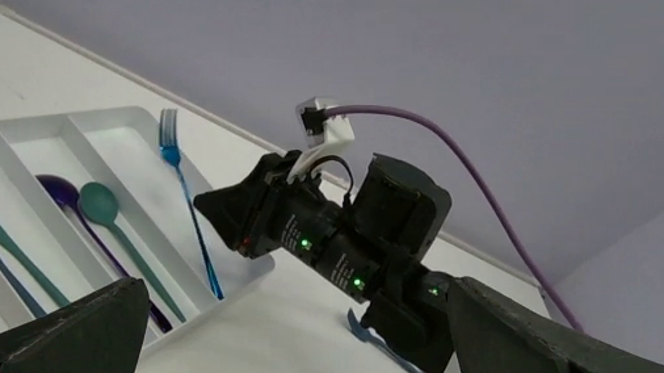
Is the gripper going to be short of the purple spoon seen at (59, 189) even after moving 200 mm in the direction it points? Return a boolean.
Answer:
true
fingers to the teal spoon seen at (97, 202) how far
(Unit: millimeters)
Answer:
419 mm
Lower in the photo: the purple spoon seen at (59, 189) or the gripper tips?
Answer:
the gripper tips
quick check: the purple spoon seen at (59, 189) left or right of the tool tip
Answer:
left
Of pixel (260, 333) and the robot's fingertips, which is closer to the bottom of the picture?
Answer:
pixel (260, 333)
